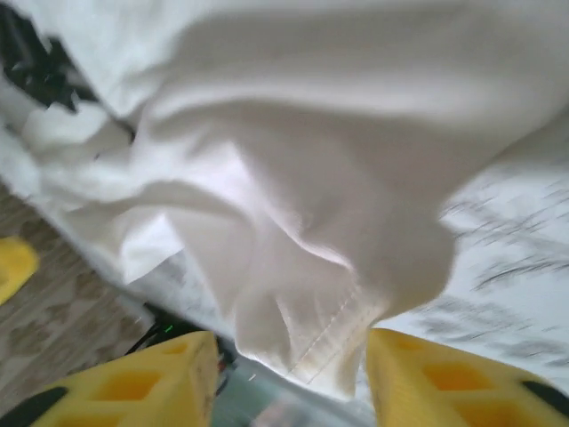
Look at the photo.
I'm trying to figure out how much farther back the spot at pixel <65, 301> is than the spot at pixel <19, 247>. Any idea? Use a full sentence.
Measured from the camera, the spot at pixel <65, 301> sits behind the spot at pixel <19, 247> by 0.436 m.
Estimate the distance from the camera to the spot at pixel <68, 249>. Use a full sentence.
The distance from the camera to the spot at pixel <68, 249> is 0.682 m.
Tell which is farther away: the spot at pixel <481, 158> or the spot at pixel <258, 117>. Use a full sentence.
Of the pair the spot at pixel <481, 158> and the spot at pixel <258, 117>, the one farther out is the spot at pixel <258, 117>.
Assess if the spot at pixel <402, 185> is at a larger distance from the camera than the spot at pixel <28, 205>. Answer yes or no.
No
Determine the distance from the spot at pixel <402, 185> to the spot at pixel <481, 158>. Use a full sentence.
The estimated distance from the spot at pixel <481, 158> to the spot at pixel <402, 185> is 0.025 m.
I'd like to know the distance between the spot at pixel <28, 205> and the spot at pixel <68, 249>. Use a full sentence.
The actual distance between the spot at pixel <28, 205> and the spot at pixel <68, 249> is close to 0.110 m.
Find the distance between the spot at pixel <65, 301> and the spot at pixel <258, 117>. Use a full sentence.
The spot at pixel <258, 117> lies at a distance from the spot at pixel <65, 301> of about 0.730 m.
